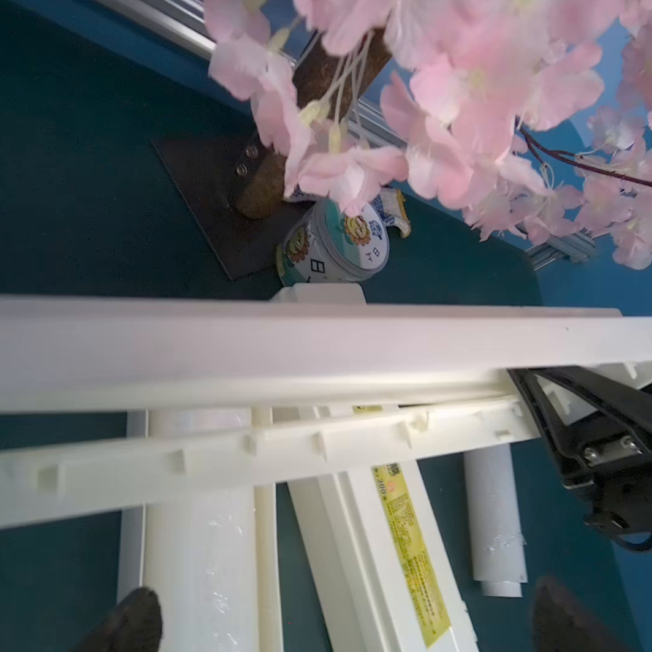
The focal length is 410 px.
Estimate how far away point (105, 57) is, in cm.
36.9
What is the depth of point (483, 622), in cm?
43.7
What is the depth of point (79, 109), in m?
0.341
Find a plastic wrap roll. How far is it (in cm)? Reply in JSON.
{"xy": [494, 521], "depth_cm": 43.1}
